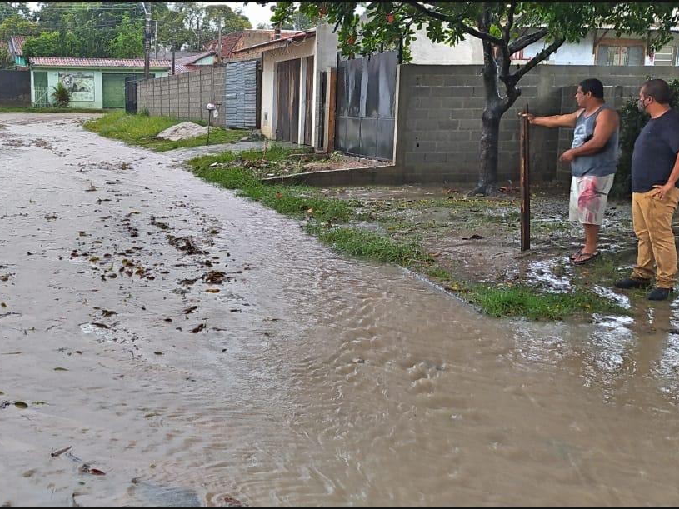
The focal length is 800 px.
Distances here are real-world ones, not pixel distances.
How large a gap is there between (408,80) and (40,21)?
58609 mm

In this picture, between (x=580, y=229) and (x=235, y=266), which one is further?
(x=580, y=229)

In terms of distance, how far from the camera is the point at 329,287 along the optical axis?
6.96 meters

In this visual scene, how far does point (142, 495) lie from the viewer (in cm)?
327

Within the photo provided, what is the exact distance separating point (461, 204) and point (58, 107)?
41298 mm

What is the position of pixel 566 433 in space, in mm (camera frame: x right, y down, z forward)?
(1132, 895, 4019)

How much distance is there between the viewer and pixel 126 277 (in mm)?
7120

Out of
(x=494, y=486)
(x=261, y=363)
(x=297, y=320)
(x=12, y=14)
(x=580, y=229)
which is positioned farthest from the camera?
(x=12, y=14)

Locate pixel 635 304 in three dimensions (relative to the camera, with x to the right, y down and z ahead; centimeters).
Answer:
(235, 40, 640)

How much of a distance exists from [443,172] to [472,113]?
1155 mm

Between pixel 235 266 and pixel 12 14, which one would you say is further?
pixel 12 14

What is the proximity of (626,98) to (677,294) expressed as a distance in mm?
7237

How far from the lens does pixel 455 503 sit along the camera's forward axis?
10.8 ft

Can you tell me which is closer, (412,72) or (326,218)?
(326,218)

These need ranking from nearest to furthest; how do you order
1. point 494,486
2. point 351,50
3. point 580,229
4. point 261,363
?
point 494,486 → point 261,363 → point 580,229 → point 351,50

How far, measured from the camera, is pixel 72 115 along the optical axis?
44.6m

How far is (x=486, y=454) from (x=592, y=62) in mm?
18800

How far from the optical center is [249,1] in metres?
4.91

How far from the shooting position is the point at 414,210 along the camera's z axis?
37.3 ft

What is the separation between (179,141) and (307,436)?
21.3 m

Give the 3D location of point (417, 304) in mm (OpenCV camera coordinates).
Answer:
(630, 403, 6454)

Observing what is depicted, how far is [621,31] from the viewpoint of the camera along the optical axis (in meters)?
9.95

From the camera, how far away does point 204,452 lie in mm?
3716
